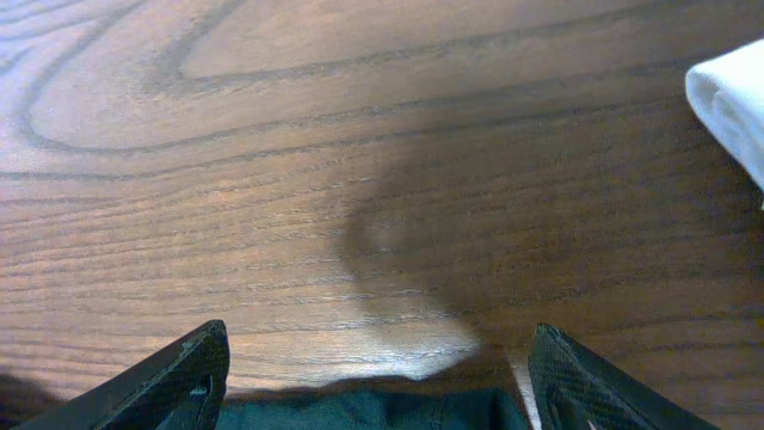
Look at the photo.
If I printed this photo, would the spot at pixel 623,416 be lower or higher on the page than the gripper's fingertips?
Lower
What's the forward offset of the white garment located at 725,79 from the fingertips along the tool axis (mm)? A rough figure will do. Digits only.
23
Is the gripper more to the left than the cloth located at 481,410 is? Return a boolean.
True
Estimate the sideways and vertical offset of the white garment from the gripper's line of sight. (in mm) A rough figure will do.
right by 81; up by 62
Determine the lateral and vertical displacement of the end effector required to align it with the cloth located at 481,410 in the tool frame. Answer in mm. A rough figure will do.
right by 30; down by 28
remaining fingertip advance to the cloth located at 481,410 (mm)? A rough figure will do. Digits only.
7
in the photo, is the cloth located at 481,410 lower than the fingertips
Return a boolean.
True
